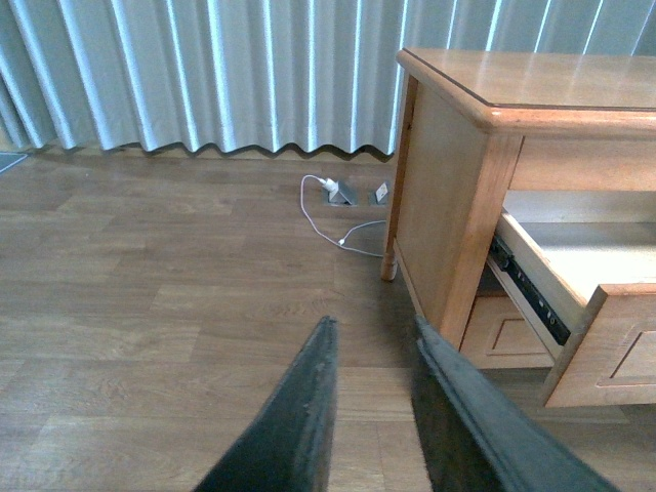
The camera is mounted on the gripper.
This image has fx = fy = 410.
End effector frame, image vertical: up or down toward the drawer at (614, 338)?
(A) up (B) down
B
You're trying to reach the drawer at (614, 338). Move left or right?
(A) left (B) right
B
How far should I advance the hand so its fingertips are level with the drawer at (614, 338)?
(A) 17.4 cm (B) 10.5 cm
A
